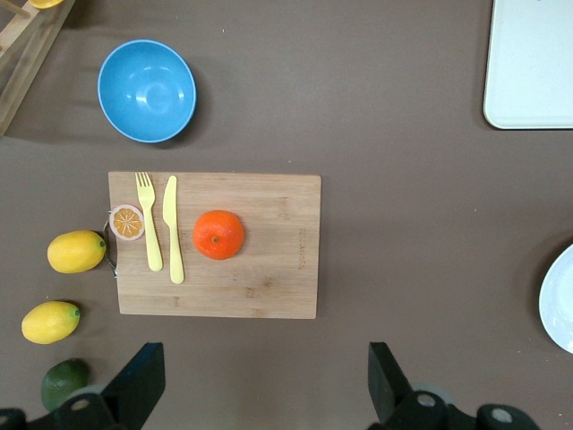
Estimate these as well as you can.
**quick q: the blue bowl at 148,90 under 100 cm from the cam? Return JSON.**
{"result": true}

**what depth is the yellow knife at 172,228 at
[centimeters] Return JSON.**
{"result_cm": 55.1}

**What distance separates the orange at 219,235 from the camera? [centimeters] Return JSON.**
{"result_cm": 49.7}

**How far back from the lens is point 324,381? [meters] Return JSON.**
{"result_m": 0.614}

